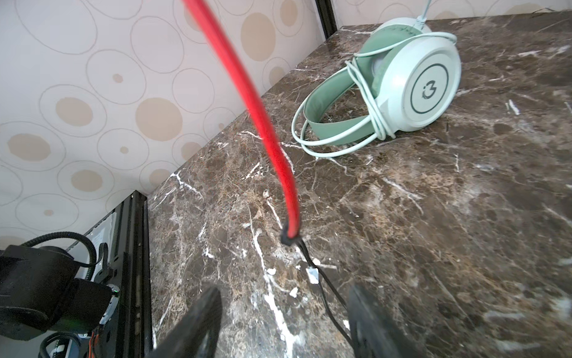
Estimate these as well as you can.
Query: How much larger is the depth of the point at column 413, row 158 than that of the point at column 259, row 341 in millimetres? Format: JSON
Result: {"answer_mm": 44}
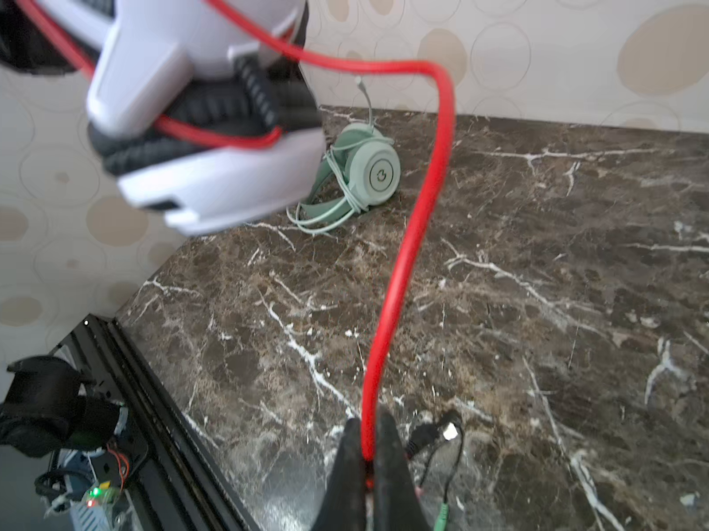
Query: How much larger is the depth of the point at column 80, row 481 than that of the point at column 251, row 442 in millimetres? Format: JSON
Result: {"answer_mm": 63}
